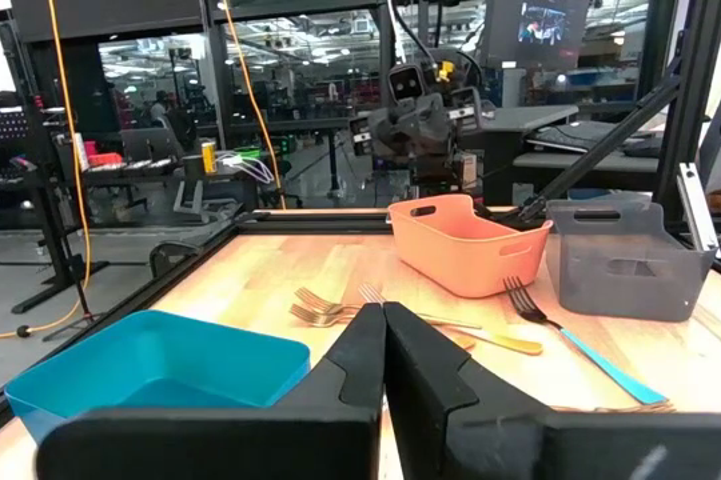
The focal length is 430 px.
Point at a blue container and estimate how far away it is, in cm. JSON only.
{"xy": [162, 367], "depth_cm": 40.1}
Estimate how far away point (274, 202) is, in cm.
265.1
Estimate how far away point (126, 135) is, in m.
2.297
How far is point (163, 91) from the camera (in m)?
3.570
